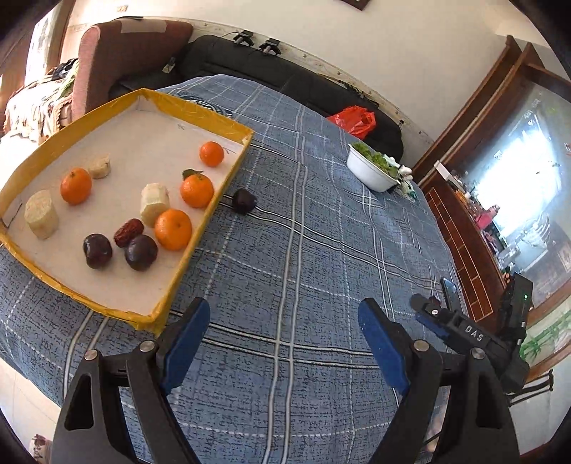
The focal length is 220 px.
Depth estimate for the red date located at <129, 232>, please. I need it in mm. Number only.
151
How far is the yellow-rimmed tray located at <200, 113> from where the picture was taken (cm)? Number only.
29.7
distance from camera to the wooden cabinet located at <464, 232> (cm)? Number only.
89.5
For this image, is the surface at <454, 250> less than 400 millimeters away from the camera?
No
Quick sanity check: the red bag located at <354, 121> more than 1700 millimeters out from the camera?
No
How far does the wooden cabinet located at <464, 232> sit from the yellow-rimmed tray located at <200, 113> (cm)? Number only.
127.4
